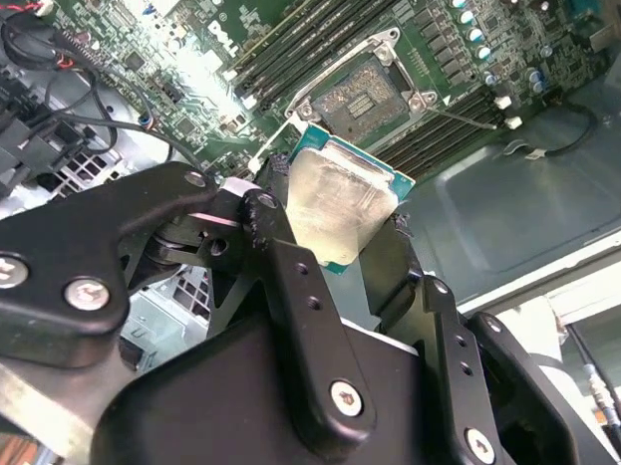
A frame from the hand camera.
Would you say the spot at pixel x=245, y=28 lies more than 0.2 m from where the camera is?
Yes.
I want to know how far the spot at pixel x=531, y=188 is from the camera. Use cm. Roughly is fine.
27
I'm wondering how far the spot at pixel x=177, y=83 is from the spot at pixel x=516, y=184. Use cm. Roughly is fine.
26
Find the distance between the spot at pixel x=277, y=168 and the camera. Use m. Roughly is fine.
0.13
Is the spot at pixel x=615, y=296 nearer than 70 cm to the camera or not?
Yes.
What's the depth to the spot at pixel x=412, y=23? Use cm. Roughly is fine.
27
